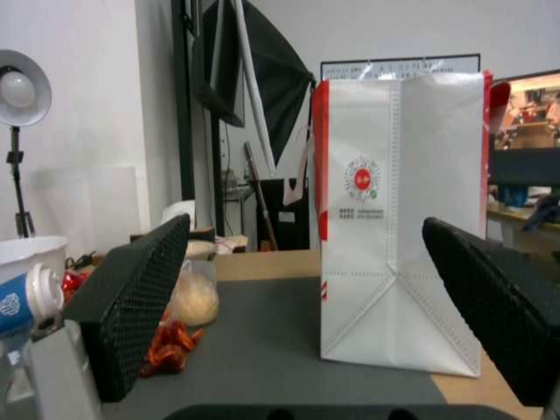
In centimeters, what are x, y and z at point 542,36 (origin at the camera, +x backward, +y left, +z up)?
(-266.5, -247.0, 124.7)

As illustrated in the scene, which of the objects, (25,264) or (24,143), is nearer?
(25,264)

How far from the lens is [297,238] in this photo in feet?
9.525

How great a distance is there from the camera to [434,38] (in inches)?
107.06

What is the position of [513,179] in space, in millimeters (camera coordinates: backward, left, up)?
(-1155, -956, 97)

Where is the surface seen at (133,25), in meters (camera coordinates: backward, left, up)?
(-0.872, 0.464, 0.434)

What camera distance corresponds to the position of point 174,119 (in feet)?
3.588

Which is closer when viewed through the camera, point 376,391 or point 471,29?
point 376,391

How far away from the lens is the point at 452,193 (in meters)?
0.316

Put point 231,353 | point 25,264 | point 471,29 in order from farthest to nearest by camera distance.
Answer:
point 471,29 > point 25,264 > point 231,353

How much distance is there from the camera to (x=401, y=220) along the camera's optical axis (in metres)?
0.338

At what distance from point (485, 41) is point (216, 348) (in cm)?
338.5

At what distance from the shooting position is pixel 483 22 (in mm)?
2690

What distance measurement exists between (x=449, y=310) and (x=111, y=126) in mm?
946

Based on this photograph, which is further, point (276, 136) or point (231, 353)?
point (276, 136)

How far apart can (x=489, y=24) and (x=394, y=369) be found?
334.9 cm

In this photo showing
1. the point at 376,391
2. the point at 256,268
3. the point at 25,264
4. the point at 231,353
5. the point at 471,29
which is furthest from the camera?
the point at 471,29

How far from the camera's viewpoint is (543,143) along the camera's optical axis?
3.752 feet

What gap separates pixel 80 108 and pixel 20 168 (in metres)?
0.242

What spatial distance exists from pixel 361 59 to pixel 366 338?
279.0 cm

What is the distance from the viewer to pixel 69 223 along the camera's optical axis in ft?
2.915

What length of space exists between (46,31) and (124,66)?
0.251 metres

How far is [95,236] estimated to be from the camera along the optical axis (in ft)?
2.823
